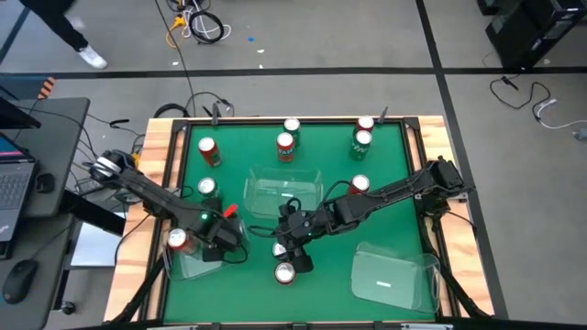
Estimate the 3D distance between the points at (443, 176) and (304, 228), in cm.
34.4
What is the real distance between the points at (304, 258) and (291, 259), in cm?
3.4
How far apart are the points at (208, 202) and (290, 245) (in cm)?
32.4
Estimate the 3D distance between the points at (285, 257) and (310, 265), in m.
0.070
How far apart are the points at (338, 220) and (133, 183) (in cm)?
47.2
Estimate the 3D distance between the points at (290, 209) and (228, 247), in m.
0.188
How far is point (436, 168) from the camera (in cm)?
69.1
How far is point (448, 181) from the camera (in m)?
0.671
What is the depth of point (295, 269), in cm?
72.3
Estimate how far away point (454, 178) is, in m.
0.668
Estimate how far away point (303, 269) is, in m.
0.720
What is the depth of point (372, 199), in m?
0.671
